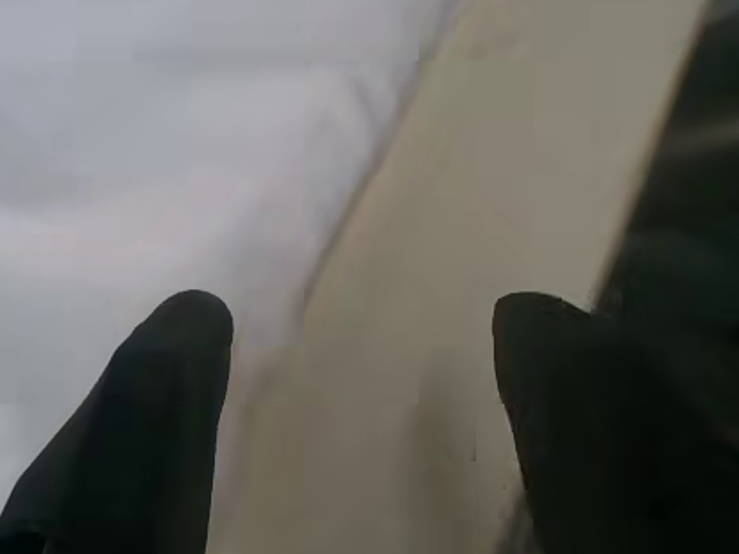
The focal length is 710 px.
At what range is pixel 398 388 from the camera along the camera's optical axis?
6.21 inches

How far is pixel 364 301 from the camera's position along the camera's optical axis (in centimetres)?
16.3

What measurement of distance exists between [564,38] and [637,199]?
5.0 centimetres

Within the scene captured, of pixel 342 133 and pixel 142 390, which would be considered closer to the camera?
pixel 142 390

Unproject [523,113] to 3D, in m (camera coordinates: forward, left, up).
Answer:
(0.189, -0.040, 0.043)

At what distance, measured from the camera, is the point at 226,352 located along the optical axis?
0.10 metres

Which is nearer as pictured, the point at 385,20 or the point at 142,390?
the point at 142,390

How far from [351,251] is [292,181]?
22 mm

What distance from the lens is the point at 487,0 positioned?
0.20 m

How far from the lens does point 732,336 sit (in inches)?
36.61

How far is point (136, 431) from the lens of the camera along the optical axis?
0.07 metres

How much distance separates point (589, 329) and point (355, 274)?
0.08 metres

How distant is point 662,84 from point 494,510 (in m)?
0.13

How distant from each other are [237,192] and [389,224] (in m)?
0.04

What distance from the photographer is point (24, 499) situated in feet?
0.21

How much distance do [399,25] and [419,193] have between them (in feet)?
0.16

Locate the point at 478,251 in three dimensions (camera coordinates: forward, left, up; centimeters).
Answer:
(17.5, -2.6, 0.6)

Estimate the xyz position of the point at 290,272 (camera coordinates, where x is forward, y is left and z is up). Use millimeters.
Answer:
(162, 18, 1)

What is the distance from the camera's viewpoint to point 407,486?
0.15 meters

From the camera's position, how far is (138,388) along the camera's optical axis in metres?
0.07

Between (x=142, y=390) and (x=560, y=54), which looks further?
(x=560, y=54)
